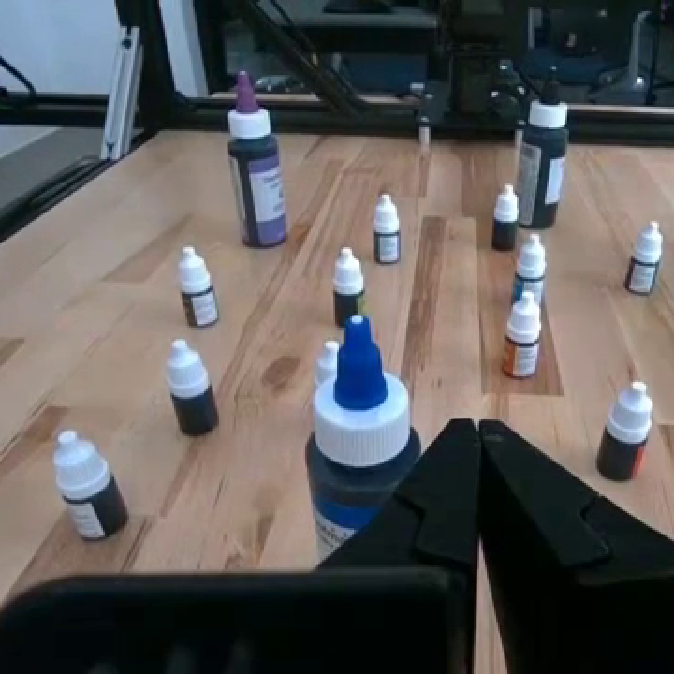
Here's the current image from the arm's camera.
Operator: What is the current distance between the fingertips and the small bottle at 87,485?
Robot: Approx. 0.190m
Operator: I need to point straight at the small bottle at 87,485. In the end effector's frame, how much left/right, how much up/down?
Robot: 0.140m left and 0.078m down
